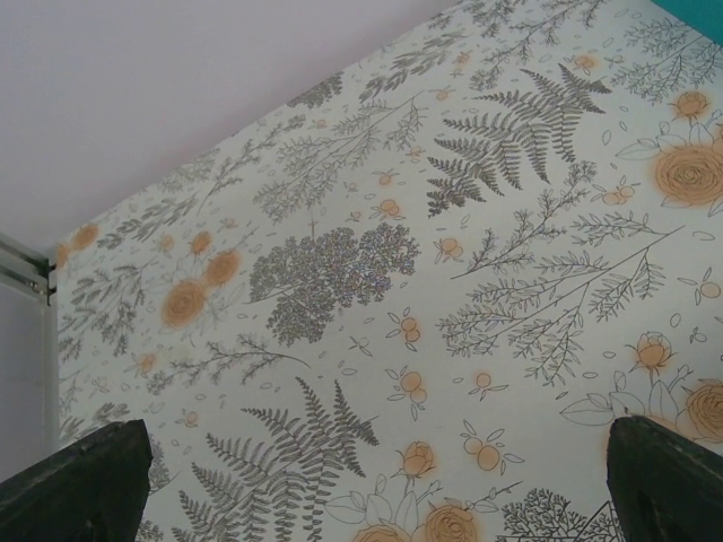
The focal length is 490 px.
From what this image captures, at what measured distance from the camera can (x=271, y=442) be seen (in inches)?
12.11

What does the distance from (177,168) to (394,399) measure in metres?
0.315

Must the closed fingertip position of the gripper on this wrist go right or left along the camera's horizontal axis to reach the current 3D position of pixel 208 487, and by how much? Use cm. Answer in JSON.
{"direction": "left", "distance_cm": 9.9}

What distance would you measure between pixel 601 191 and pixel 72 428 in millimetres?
417

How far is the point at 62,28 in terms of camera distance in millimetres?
355

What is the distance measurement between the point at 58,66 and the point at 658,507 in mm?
455

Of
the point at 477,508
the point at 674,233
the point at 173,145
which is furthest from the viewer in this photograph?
the point at 173,145

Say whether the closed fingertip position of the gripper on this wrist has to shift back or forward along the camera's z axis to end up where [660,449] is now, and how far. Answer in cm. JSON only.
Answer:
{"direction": "back", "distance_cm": 1.9}

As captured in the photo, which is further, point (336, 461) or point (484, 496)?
point (336, 461)

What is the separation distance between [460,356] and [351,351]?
0.070 meters

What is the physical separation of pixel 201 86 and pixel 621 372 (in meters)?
0.393

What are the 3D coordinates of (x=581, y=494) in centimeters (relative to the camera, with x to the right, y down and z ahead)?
(10.9, 11.0, 23.9)

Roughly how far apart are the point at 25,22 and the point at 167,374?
269 millimetres

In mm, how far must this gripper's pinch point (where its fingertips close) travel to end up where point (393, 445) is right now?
198

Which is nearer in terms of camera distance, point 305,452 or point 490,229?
point 305,452

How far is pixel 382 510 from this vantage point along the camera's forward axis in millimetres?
267

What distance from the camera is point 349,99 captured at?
1.405ft

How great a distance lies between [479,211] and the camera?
13.09 inches

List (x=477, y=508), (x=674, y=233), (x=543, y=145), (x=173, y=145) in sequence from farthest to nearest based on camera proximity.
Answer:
(x=173, y=145) > (x=543, y=145) > (x=674, y=233) > (x=477, y=508)

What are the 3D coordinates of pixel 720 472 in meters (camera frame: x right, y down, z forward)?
(0.050, 0.028, 0.066)

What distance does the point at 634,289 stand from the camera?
0.901 feet

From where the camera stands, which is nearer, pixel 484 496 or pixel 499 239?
pixel 484 496

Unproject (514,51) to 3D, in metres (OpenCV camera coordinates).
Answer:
(0.123, -0.176, 0.389)

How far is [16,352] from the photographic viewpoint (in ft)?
1.436

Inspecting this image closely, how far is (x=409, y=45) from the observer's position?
1.428 feet

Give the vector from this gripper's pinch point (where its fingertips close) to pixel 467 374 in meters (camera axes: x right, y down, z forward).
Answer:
(0.059, 0.026, 0.190)

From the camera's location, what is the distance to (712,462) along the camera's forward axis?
0.228 ft
